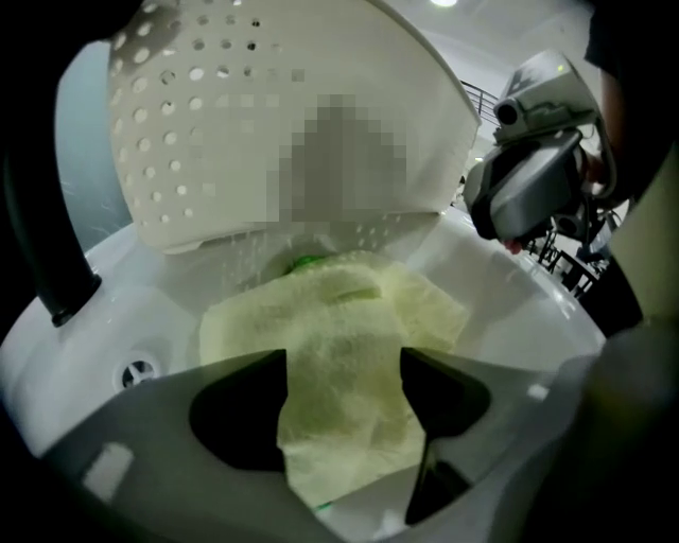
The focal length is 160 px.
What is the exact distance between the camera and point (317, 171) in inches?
3.14

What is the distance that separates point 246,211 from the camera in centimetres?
7.0

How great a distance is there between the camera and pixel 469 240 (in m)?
0.18

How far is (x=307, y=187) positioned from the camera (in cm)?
8.3

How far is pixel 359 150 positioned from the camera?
0.08m

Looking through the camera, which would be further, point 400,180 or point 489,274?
point 489,274

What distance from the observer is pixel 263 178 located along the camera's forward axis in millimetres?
65

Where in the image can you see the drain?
[139, 371]

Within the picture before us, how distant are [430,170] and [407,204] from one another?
0.04 meters

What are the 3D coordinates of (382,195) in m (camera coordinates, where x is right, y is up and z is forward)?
(0.031, 0.063, 0.123)

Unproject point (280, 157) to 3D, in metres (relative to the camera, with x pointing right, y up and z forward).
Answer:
(-0.030, 0.054, 0.063)

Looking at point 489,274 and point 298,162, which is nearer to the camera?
point 298,162

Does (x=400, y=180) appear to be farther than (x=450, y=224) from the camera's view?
No

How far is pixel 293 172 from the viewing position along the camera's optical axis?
7.2 centimetres

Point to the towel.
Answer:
(340,319)

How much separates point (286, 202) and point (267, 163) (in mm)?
23

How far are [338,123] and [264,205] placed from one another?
0.190ft

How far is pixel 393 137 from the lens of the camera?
88 millimetres

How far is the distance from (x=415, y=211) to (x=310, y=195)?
0.13 meters
